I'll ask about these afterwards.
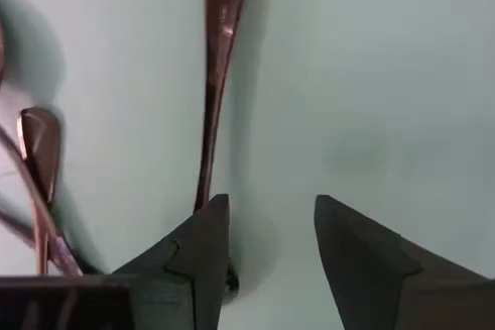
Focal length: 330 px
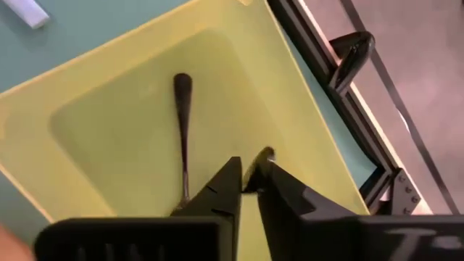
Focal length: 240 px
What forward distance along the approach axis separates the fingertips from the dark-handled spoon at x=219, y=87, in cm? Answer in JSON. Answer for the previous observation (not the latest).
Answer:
{"value_cm": 2.2}
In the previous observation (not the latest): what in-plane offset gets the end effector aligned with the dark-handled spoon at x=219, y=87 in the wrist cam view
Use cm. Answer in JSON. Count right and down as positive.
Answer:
{"right_cm": -1.9, "down_cm": -3.7}
